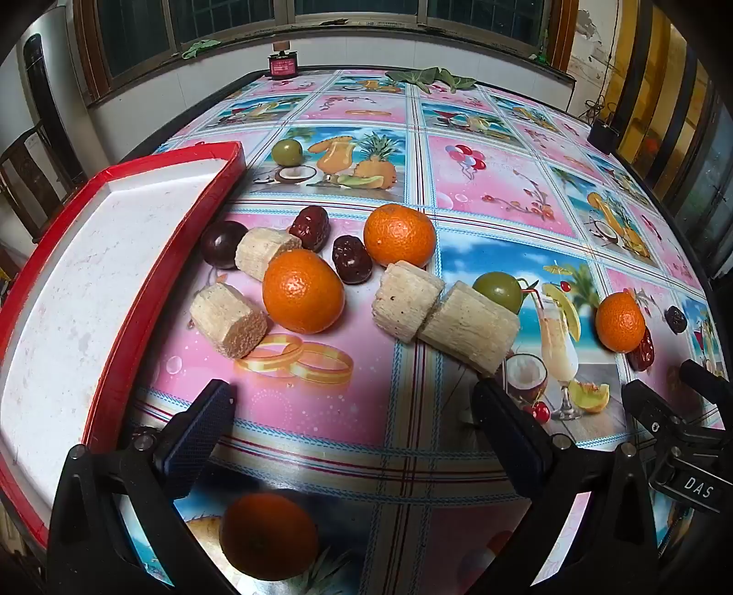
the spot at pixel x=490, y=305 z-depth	4.1in
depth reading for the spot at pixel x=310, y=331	4.6in
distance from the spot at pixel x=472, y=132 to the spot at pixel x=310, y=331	11.7in
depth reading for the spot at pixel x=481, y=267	5.9in
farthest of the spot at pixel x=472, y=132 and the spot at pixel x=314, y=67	the spot at pixel x=314, y=67
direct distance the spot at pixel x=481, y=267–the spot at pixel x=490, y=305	2.1in
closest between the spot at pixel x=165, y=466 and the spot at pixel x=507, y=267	the spot at pixel x=165, y=466
